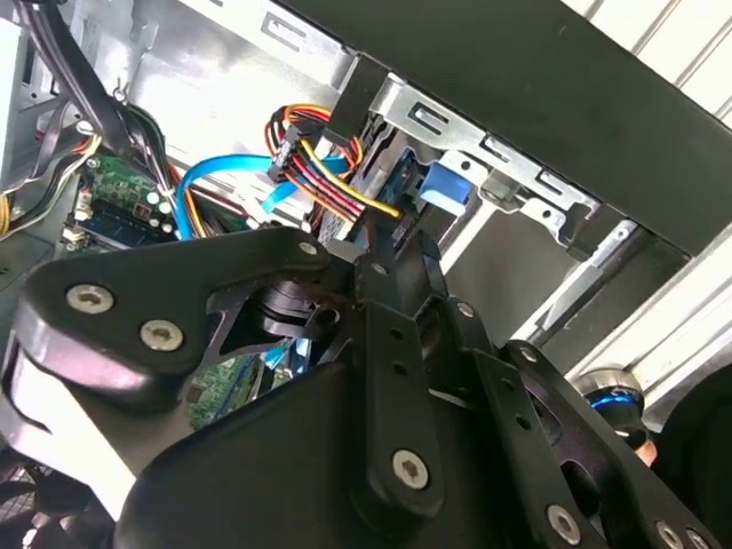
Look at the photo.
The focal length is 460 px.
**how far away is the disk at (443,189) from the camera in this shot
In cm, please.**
15.7

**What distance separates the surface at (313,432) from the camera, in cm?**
7.0

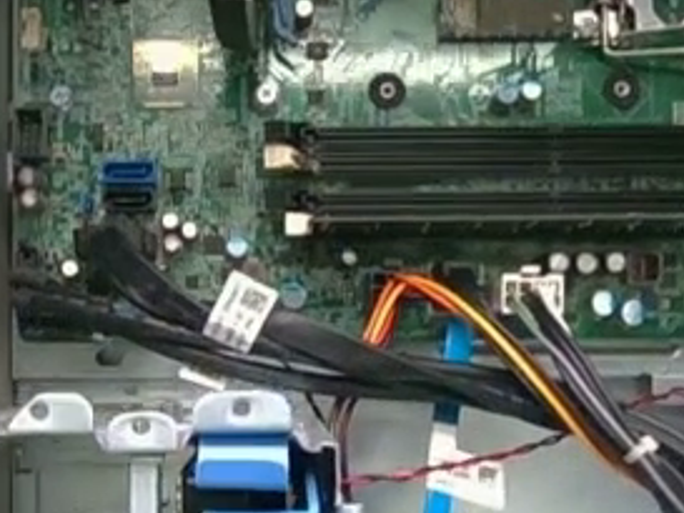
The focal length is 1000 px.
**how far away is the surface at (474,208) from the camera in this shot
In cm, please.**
31.1

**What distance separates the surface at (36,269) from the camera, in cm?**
31.0

